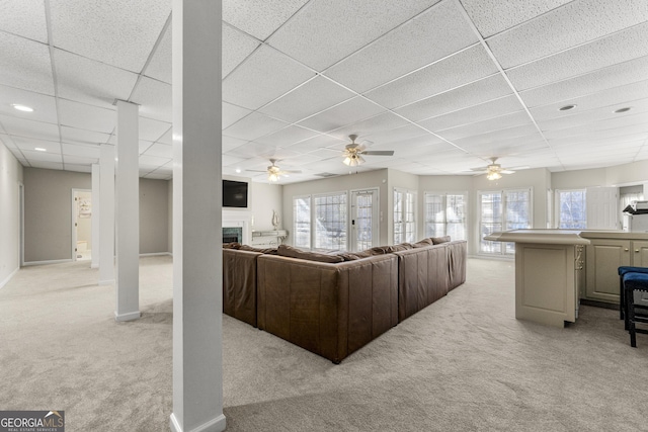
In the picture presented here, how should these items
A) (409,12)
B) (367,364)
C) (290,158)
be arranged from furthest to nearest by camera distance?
(290,158), (367,364), (409,12)

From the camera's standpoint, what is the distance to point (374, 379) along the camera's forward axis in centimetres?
204

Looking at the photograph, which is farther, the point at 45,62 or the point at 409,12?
the point at 45,62

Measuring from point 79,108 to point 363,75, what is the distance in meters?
3.50

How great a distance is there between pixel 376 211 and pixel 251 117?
15.5 ft

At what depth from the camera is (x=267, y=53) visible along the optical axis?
227 centimetres

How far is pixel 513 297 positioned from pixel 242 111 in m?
4.66

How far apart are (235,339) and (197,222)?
1739mm

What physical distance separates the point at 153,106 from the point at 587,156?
8265 mm

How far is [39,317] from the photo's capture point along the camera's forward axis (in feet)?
10.9

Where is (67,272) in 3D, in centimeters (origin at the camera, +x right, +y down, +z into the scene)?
(-564, 125, 605)

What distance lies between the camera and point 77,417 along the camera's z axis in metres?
1.65

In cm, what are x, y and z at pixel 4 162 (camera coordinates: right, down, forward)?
(-571, -96, 492)

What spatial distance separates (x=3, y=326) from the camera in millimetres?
3027

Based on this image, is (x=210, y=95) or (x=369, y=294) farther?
(x=369, y=294)

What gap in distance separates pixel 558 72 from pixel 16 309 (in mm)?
6782

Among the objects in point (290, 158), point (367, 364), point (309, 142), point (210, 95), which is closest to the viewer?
point (210, 95)

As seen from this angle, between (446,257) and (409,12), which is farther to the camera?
(446,257)

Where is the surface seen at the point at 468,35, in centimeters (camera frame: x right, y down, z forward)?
(108, -135, 206)

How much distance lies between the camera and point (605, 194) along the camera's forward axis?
7.03m

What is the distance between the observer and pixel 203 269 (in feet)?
4.94

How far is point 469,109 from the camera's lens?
344cm

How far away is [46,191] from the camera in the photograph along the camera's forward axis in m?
7.27
